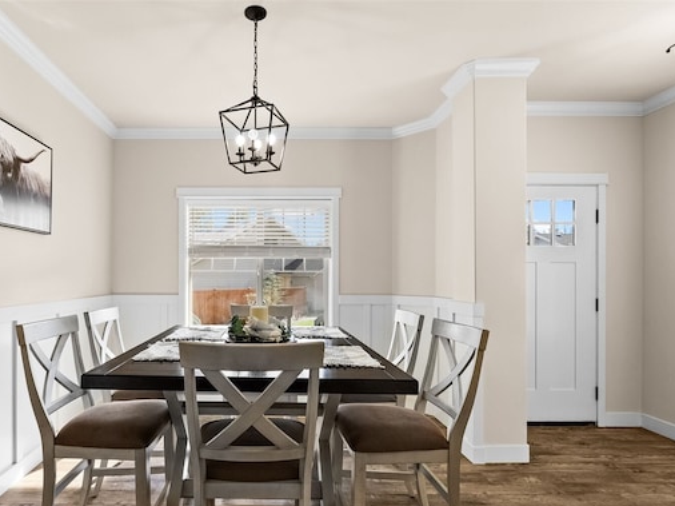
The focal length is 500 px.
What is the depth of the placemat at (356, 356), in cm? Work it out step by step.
Edge pixels: (323, 365), (383, 366)
Real size ~ 26.1 cm
Apparent size = sqrt((383 - 323)**2 + (366 - 365)**2) = 60 px
Depth = focal length * real size / apparent size = 500 * 26.1 / 60 = 217.5 cm
